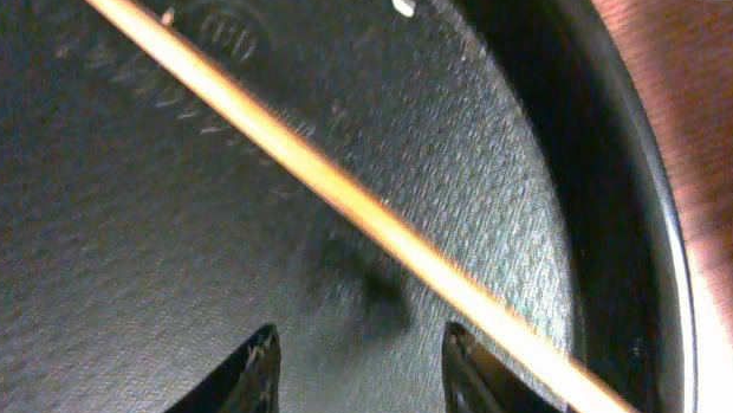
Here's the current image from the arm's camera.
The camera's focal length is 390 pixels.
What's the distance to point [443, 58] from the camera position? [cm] approx. 10.1 centimeters
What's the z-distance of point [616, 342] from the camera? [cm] approx. 10.3 centimeters
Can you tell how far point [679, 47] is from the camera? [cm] approx. 10.7 centimeters
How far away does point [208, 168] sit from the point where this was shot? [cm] approx. 10.3 centimeters
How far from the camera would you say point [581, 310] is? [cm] approx. 10.9 centimeters
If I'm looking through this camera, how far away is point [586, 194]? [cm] approx. 10.0 centimeters
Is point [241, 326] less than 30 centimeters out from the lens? yes
